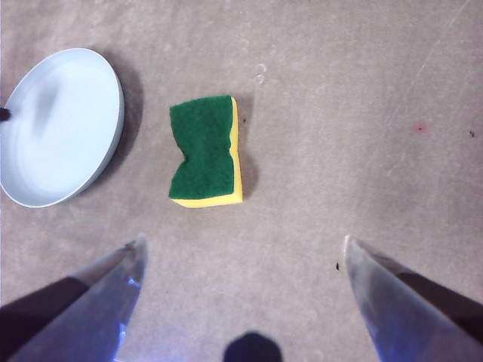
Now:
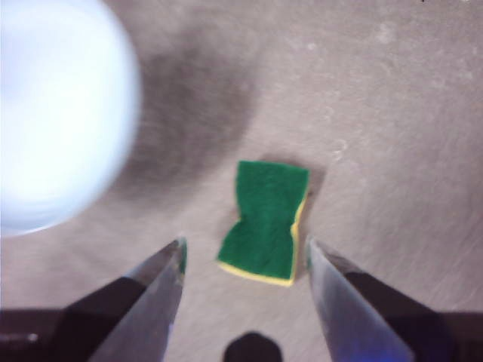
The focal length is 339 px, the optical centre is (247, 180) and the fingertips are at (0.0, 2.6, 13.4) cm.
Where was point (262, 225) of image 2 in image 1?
[202, 155]
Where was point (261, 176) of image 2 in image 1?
[190, 113]
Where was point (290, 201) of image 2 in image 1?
[221, 128]
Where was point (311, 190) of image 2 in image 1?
[244, 116]
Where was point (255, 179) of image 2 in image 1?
[186, 117]
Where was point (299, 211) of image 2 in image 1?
[232, 134]
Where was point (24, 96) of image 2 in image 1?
out of view
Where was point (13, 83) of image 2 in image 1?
out of view
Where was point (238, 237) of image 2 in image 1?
[183, 172]
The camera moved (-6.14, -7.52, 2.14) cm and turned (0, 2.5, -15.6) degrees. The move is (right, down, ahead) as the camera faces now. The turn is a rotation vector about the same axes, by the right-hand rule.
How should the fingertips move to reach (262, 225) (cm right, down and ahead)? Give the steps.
Same point in image 1: (202, 155)
Lens distortion: small
Without the rotation = (202, 155) rotated by (0, -2.5, 15.6) degrees = (195, 142)
Parallax in y = 142 - 225 = -83 px
Pixels from centre = 142 - 180 = -38 px
Depth = (focal length · move down - pixels from centre · move ahead) / parallax = (339 · (-7.52) - (-38) · 2.14) / (-83) = (-2549.28 - (-81.32)) / (-83) = -2467.96 / (-83) = 29.7 cm
Right of the camera = (x - centre x) · depth / focal length = (262 - 247) · 29.7 / 339 = 1.3 cm
Down from the camera = (y - centre y) · depth / focal length = (225 - 180) · 29.7 / 339 = 3.9 cm
Offset = (right, down, depth) - fingertips = (1.3, 3.9, 29.7) - (0.0, 2.6, 13.4) = (1.3, 1.3, 16.3) cm
Between the fingers? no
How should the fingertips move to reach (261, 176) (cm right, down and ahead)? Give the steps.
Same point in image 1: (190, 113)
Lens distortion: small
Without the rotation = (190, 113) rotated by (0, -2.5, 15.6) degrees = (195, 98)
Parallax in y = 98 - 176 = -78 px
Pixels from centre = 98 - 180 = -82 px
Depth = (focal length · move down - pixels from centre · move ahead) / parallax = (339 · (-7.52) - (-82) · 2.14) / (-78) = (-2549.28 - (-175.48)) / (-78) = -2373.8 / (-78) = 30.4 cm
Right of the camera = (x - centre x) · depth / focal length = (261 - 247) · 30.4 / 339 = 1.3 cm
Down from the camera = (y - centre y) · depth / focal length = (176 - 180) · 30.4 / 339 = -0.4 cm
Offset = (right, down, depth) - fingertips = (1.3, -0.4, 30.4) - (0.0, 2.6, 13.4) = (1.3, -3.0, 17.0) cm
Between the fingers? no
